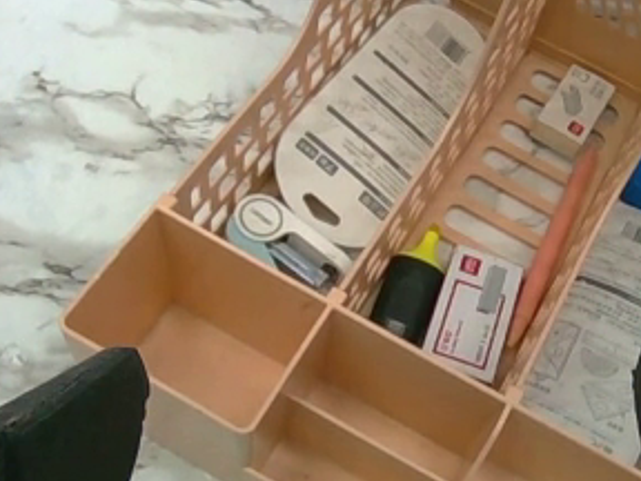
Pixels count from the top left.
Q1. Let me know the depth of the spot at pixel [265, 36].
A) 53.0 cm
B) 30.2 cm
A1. A

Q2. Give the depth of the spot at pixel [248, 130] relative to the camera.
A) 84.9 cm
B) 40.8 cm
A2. B

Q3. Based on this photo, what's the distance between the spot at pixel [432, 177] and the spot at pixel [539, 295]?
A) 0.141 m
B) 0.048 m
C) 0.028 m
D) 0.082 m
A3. D

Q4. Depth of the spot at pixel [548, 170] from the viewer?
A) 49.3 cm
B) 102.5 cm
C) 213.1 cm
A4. A

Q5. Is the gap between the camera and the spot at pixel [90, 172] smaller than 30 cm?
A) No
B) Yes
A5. A

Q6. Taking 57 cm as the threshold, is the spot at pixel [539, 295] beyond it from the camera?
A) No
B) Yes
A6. A

